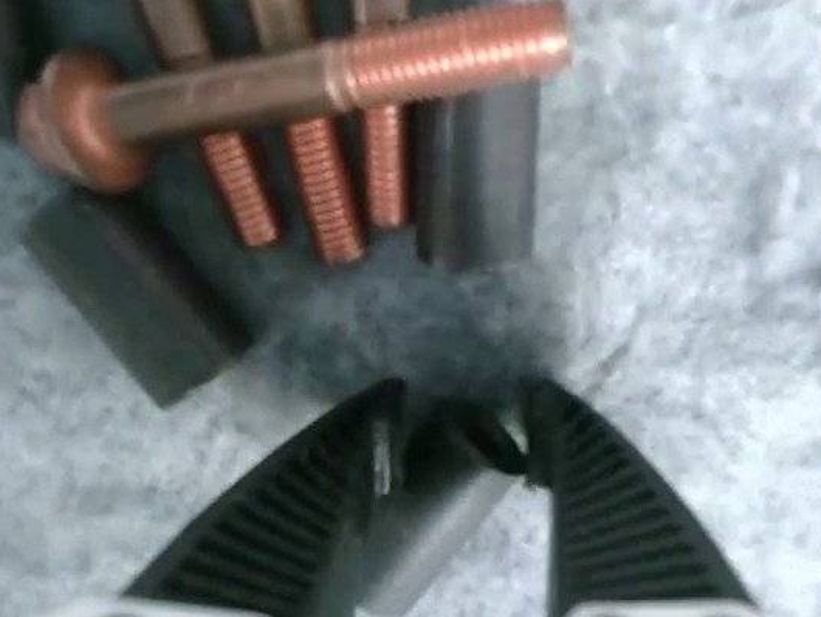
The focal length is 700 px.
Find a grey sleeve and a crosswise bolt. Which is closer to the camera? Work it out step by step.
Grey sleeve: at (420, 529), depth ≈ 11.3 cm
Crosswise bolt: at (304, 76), depth ≈ 9.3 cm
Comparison: 9.3 < 11.3
Closer: crosswise bolt
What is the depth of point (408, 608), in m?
0.119
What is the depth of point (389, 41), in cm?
9.1
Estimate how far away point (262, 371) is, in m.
0.123
